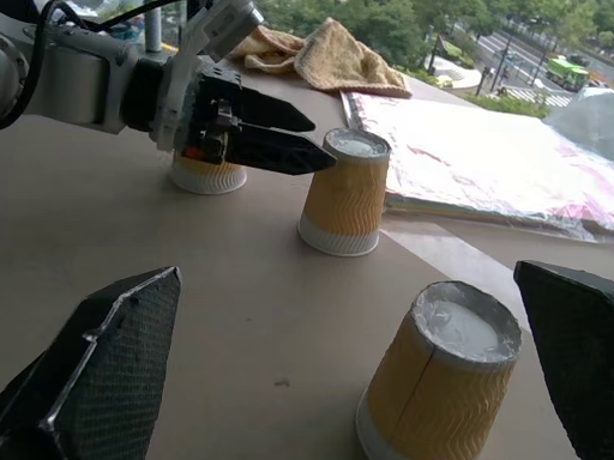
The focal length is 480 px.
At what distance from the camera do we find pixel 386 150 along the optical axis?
35.2cm

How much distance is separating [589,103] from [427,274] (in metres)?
0.422

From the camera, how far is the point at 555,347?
87 mm

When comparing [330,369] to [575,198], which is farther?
[575,198]

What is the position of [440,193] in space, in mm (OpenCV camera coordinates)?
(126, -34, 444)

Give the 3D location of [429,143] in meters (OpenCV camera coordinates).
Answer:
(0.141, -0.099, 0.539)

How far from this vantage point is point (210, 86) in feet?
1.017

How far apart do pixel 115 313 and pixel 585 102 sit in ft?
2.303

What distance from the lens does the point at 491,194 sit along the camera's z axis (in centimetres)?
46.0

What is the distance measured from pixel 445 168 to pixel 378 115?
13.2 cm

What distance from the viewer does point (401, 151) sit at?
0.506 metres

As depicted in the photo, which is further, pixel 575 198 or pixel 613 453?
pixel 575 198

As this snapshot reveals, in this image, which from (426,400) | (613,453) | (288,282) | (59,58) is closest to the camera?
(613,453)

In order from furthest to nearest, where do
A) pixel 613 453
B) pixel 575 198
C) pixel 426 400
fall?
1. pixel 575 198
2. pixel 426 400
3. pixel 613 453

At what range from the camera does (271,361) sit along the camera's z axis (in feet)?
0.921

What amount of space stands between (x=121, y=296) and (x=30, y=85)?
0.258m

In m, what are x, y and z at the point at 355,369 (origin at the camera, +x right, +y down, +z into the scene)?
(0.029, 0.084, 0.283)

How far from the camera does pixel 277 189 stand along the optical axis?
0.438 metres

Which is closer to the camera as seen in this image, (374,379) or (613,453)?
(613,453)

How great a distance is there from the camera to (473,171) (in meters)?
0.494

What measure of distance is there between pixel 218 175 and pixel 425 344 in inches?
9.71

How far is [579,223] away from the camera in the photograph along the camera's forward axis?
0.451m

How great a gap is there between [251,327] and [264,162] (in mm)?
111
